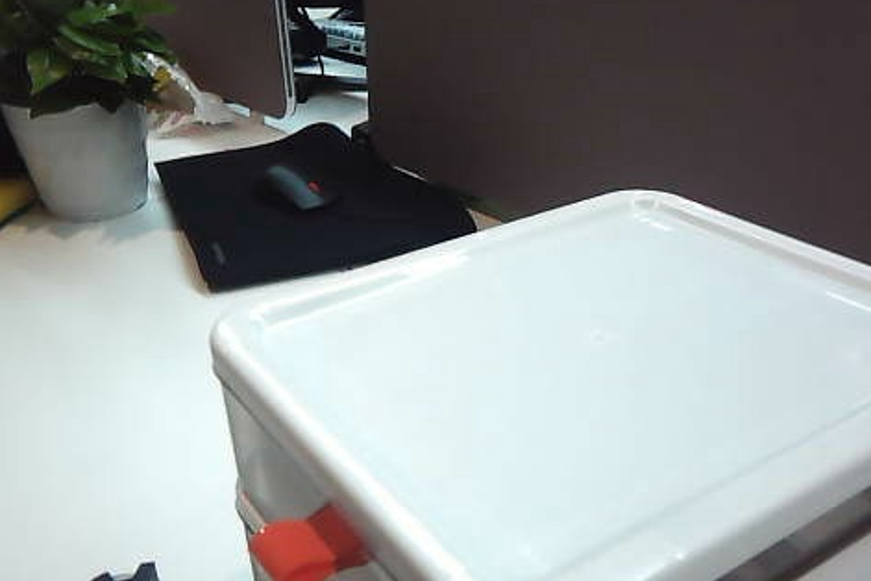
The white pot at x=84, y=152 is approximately 12 centimeters in width.
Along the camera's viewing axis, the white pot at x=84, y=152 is 88 centimeters out.
